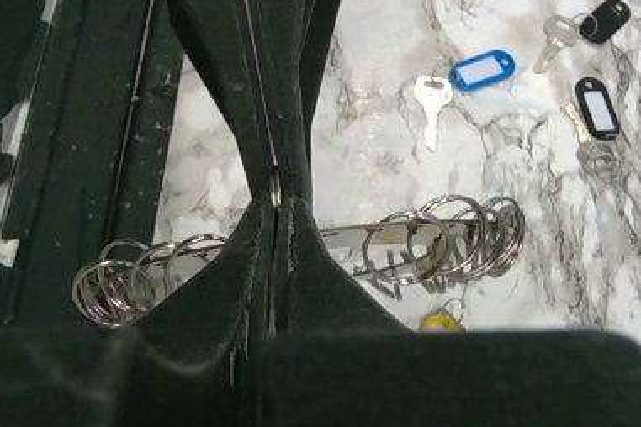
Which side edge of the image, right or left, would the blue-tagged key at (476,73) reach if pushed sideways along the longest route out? Left.
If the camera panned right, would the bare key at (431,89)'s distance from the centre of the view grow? No.
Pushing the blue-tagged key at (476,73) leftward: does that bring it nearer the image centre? Yes.
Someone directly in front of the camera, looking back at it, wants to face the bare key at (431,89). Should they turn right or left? Left.
